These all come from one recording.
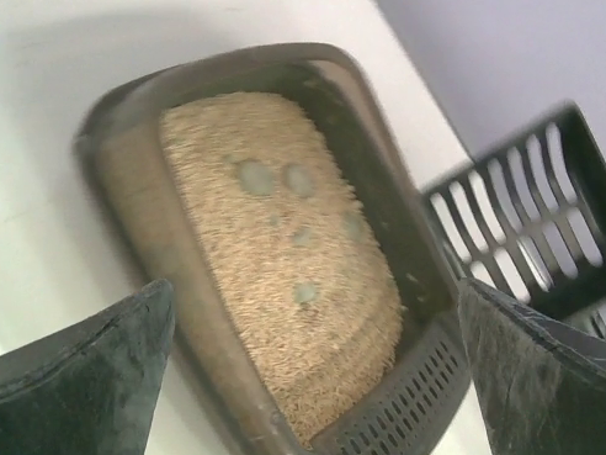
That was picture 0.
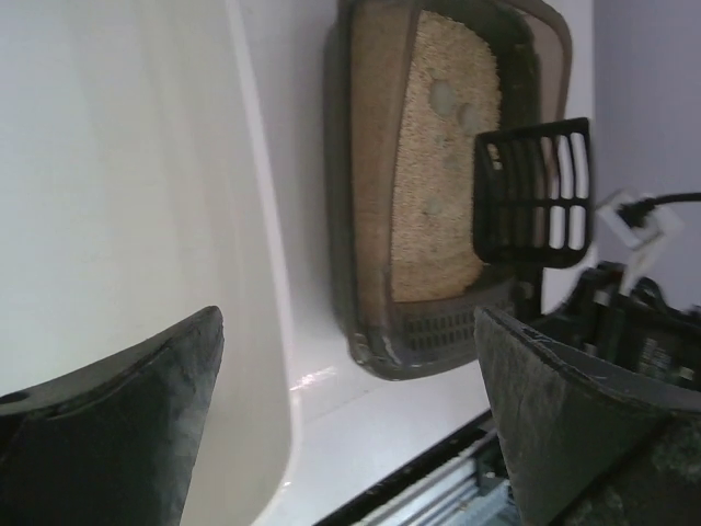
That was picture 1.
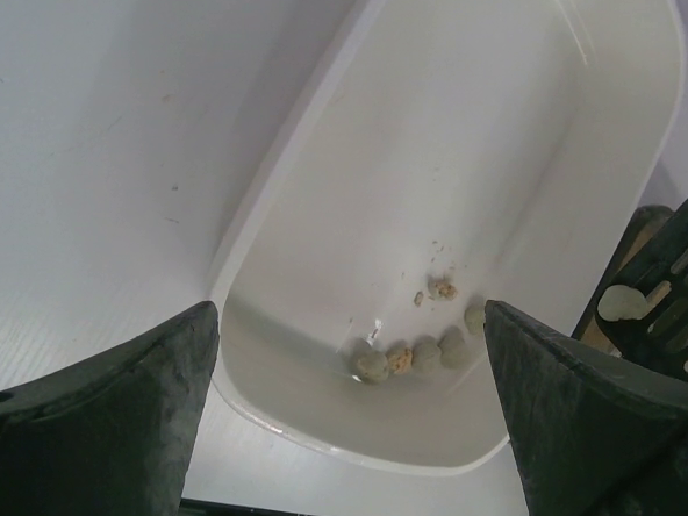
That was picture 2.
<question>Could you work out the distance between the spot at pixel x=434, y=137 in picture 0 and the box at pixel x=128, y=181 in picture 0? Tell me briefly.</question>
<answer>They're about 17.8 inches apart.</answer>
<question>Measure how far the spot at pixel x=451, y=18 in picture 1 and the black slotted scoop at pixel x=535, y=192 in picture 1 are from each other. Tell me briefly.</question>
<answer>They're about 7.6 inches apart.</answer>
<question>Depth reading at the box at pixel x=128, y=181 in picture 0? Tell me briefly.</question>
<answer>Roughly 11.5 inches from the viewpoint.</answer>
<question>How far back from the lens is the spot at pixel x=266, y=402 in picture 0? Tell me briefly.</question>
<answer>I'd say 11.4 inches.</answer>
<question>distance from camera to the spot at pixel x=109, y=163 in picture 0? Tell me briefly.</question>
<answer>Maybe 11.8 inches.</answer>
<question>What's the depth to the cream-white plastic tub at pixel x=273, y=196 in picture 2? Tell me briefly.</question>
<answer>Depth: 9.6 inches.</answer>
